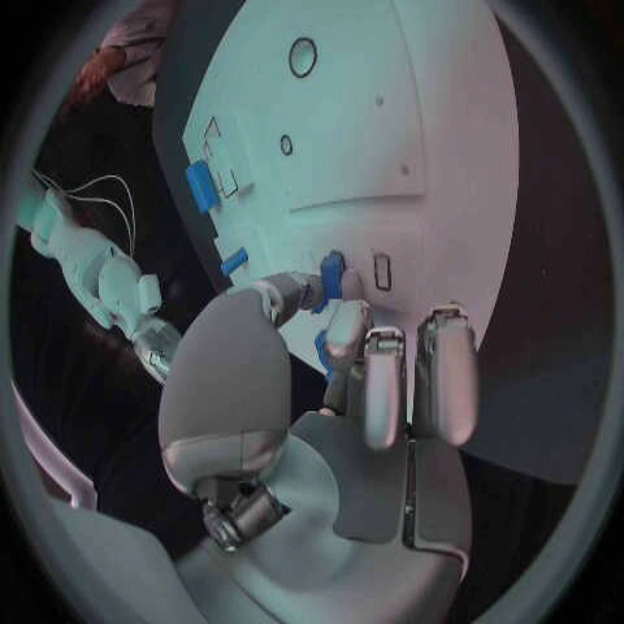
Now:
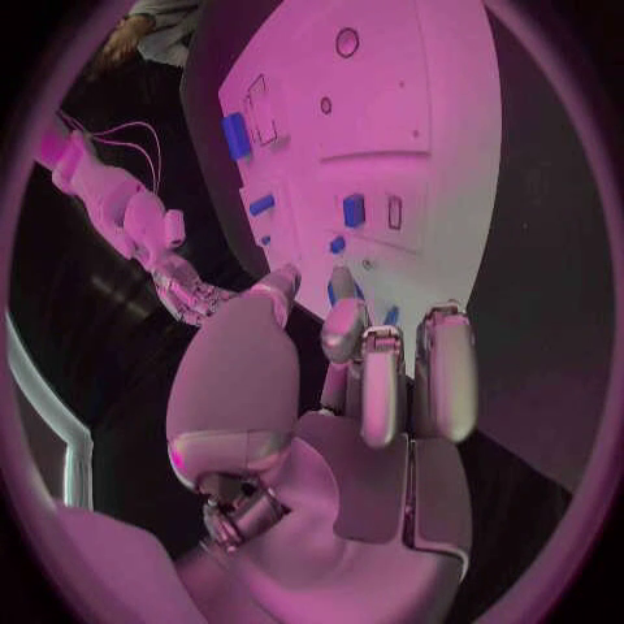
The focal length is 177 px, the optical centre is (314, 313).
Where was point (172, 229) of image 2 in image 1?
[148, 296]
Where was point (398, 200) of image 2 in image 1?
[385, 258]
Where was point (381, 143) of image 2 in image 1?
[359, 188]
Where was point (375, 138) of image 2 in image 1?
[350, 181]
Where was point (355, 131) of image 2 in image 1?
[325, 175]
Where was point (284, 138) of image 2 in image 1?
[248, 187]
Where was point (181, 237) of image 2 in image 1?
[157, 303]
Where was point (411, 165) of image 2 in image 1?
[400, 212]
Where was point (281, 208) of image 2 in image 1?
[255, 263]
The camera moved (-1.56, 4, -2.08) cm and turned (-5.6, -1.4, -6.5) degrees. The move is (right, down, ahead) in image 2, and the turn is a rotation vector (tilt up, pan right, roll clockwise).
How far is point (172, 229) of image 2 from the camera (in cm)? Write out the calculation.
In image 1: (148, 296)
Lens distortion: too large to triangulate
Depth ≈ 22.2 cm
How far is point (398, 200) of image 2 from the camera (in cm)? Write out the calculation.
In image 1: (385, 258)
Lens distortion: too large to triangulate
Depth ≈ 12.4 cm
